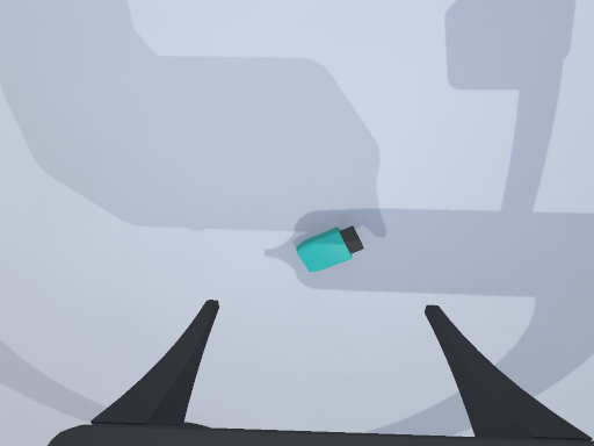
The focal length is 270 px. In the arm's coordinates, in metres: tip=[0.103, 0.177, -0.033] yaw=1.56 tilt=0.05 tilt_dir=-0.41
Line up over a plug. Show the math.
Plug: pixel (328, 249)
Spot straight below the gripper: (319, 260)
Error right in the image ≈ 0.005 m
Error up in the image ≈ 0.009 m
Image right, in the arm's axes = (cos(yaw), sin(yaw)) = (cos(1.56), sin(1.56)) = (0.011, 1.000)
Image up, in the arm's axes = (-sin(yaw), cos(yaw)) = (-1.000, 0.011)
Move = error right × image right + error up × image up = 0.005 × (0.011, 1.000) + 0.009 × (-1.000, 0.011) = (-0.009, 0.005) m
Target = tip + move = (0.103, 0.177) + (-0.009, 0.005) = (0.094, 0.182) m
Length of the move = √((-0.009)² + 0.005²) = 0.010 m
Lined up to begin with (within 0.02 m)? 0.010 < 0.02, so yes
